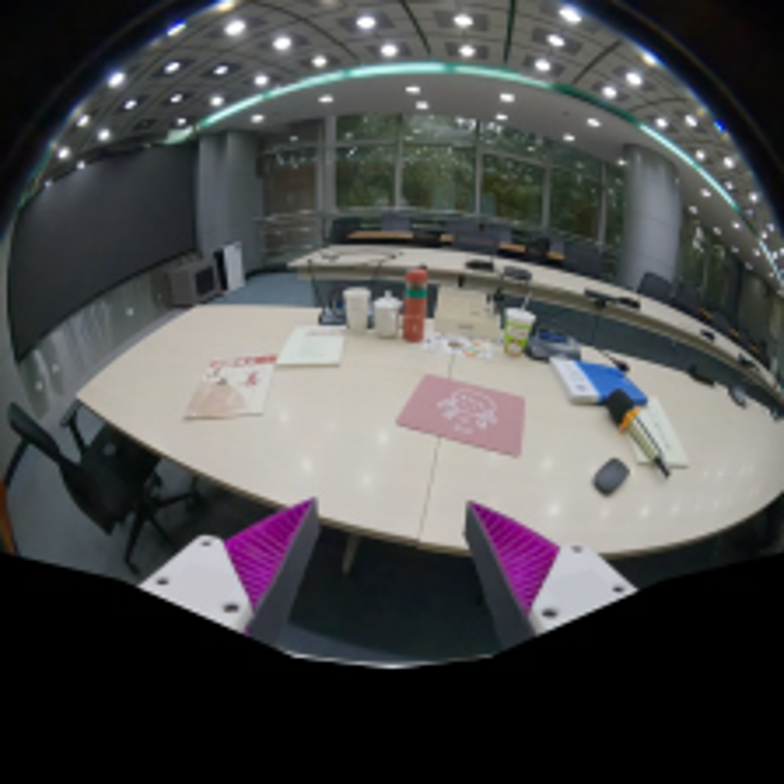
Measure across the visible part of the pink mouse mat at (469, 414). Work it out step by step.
Physical span ≈ 25.7 cm
Endpoints: (409, 399), (521, 427)
Span in the image = √((521 − 409)² + (427 − 399)²) = 115 px
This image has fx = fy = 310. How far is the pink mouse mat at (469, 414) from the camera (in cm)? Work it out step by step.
Distance from the camera = focal length × physical span / span in the image = 310 × 25.7 / 115 = 69.3 cm
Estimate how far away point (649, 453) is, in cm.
50.0
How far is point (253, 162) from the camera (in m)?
3.932
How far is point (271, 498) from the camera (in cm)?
45.9
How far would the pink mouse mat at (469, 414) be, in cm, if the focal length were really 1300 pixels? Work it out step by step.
Distance from the camera = focal length × physical span / span in the image = 1300 × 25.7 / 115 = 290.5 cm
